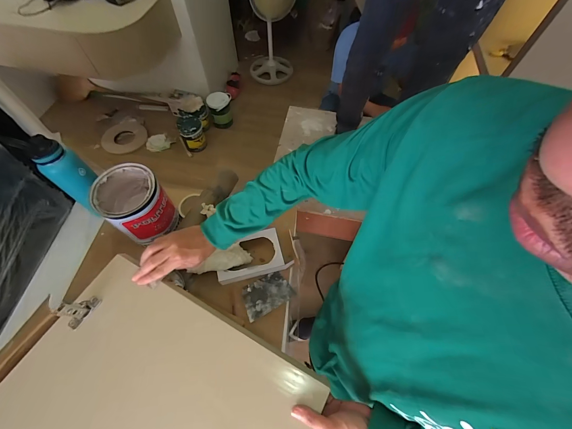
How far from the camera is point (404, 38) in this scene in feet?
2.90

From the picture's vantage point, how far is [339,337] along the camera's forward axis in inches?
21.46

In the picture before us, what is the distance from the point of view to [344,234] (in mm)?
1195

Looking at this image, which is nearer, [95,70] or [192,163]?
[95,70]

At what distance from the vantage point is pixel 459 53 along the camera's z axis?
0.76 metres

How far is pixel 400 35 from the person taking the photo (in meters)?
0.88

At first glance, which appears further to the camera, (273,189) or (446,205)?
(273,189)

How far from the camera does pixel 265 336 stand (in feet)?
2.20

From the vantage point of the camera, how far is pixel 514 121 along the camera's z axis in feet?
0.69

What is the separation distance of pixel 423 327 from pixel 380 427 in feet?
0.72

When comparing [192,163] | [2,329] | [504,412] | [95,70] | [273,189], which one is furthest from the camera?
[192,163]

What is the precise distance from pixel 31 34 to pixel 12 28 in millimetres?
69

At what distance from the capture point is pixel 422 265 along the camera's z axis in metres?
0.28

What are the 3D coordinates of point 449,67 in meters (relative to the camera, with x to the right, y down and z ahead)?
(0.501, -0.450, 0.797)

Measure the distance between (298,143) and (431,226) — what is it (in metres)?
1.06

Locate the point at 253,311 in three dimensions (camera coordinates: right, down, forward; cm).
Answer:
(-8.8, 26.4, 70.4)

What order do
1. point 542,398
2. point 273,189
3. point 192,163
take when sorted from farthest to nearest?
point 192,163, point 273,189, point 542,398

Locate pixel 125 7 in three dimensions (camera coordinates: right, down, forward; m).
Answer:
(-0.864, -1.115, 1.407)

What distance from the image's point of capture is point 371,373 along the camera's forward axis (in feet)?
1.36

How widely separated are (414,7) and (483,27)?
0.20 metres

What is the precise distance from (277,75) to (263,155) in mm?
976

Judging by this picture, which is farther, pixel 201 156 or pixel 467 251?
pixel 201 156

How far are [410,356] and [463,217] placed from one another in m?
0.19
